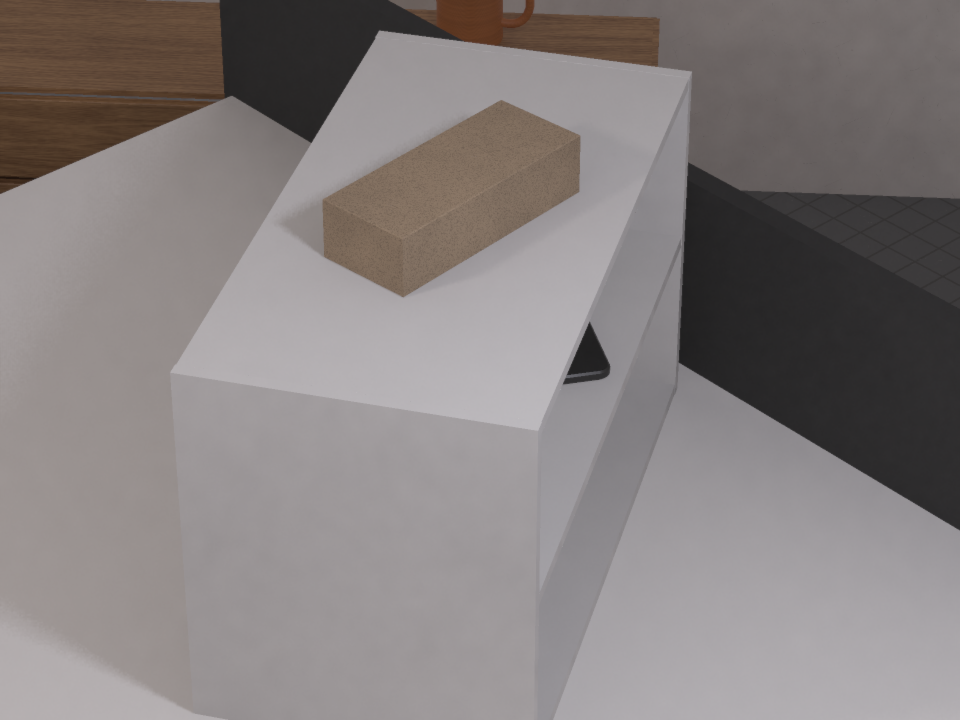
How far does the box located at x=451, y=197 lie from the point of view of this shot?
7.0 feet
